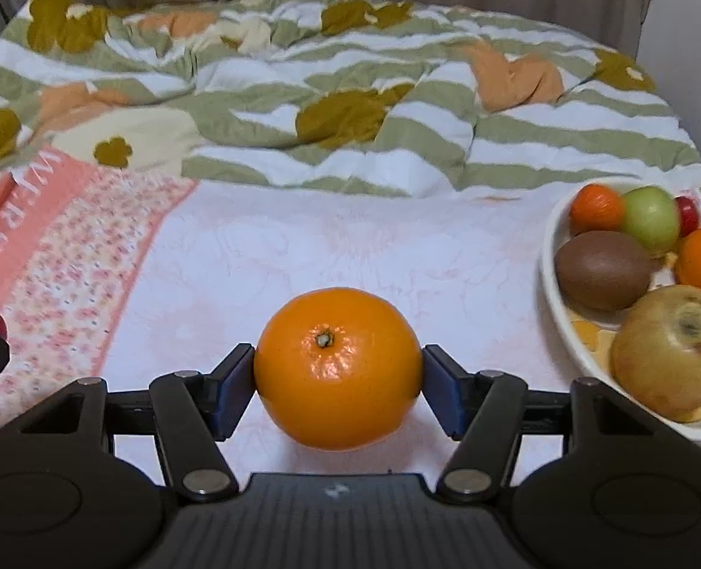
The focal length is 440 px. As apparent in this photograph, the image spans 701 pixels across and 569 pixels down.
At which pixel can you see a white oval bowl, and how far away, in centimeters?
[556, 301], 22.1 centimeters

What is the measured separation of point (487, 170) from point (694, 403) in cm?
51.2

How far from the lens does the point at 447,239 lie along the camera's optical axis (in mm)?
293

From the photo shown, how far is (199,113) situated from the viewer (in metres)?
0.660

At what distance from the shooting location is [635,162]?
2.050ft

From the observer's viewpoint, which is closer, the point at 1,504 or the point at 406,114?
the point at 1,504

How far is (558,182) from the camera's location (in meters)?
0.566

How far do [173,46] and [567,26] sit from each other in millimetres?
1176

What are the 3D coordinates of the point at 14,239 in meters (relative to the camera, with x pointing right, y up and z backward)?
(-0.284, 0.031, -0.296)

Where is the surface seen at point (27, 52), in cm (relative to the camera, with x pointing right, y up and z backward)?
(-76.4, 53.2, -73.3)

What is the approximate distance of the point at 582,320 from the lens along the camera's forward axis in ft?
0.805

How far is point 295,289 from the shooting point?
0.886 ft

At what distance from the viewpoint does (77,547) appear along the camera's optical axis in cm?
4.0

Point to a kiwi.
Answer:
(603, 270)

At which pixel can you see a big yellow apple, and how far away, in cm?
[671, 352], 17.6 cm

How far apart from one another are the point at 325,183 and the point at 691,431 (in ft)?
1.568

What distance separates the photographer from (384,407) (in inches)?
4.79

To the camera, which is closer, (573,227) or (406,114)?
(573,227)

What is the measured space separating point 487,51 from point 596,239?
0.683m

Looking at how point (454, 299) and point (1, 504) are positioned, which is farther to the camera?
point (454, 299)
